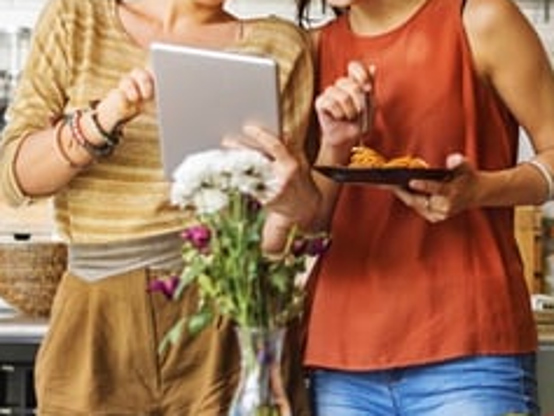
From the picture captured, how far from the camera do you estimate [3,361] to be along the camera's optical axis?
5.36 metres

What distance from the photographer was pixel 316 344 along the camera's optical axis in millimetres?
3128

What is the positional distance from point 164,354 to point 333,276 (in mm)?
303

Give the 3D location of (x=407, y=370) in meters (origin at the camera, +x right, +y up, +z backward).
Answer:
(0.20, -0.25, -3.08)

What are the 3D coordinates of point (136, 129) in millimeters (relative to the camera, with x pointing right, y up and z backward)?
(-221, 124, -3261)

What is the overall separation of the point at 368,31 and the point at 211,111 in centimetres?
47

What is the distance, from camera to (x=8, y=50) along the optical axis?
19.7 ft

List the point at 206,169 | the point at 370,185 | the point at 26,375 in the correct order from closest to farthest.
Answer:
the point at 206,169 < the point at 370,185 < the point at 26,375

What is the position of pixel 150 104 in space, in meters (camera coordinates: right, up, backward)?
(-0.20, 0.16, -3.24)

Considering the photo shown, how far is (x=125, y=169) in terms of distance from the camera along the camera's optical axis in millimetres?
3267

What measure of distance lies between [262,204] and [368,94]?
406 millimetres

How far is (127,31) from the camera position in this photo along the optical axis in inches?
132

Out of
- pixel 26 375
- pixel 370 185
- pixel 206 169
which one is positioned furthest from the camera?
pixel 26 375

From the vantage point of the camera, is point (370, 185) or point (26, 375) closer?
point (370, 185)

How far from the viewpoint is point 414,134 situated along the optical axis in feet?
10.4

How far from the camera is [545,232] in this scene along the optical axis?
572 centimetres

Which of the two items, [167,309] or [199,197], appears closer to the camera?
[199,197]

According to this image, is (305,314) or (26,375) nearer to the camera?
(305,314)

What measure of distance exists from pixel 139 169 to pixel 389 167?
0.55 metres

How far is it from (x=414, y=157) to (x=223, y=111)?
1.22 ft

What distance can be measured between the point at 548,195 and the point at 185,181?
712mm

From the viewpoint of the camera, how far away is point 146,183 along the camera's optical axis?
3.27 meters

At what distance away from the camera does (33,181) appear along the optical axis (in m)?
3.22
